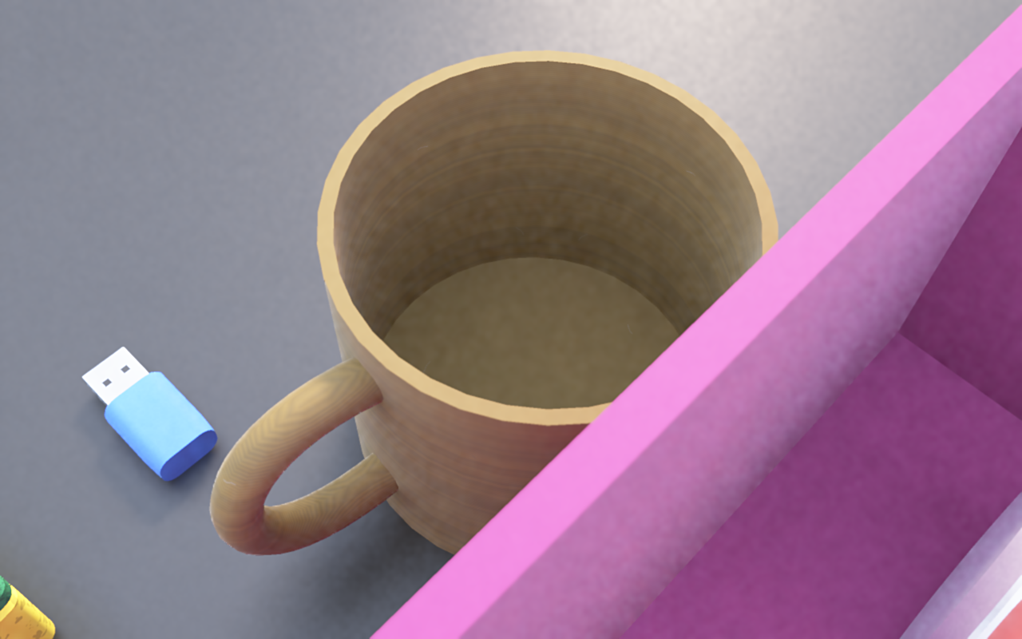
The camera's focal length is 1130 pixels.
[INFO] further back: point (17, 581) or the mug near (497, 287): The mug near (497, 287)
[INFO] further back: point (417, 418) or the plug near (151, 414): The plug near (151, 414)
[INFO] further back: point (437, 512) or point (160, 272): Point (160, 272)
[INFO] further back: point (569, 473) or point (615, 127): Point (615, 127)
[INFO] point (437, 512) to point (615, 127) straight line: 92 millimetres
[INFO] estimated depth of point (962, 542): 259 millimetres
